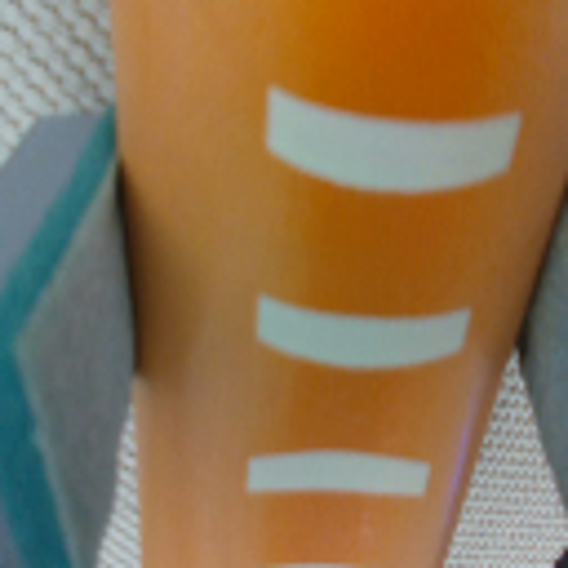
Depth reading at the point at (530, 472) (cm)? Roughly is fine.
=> 11 centimeters
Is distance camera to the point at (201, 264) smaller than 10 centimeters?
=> Yes
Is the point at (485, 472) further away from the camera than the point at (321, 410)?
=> Yes
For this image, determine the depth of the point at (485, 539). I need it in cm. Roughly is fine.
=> 12 centimeters
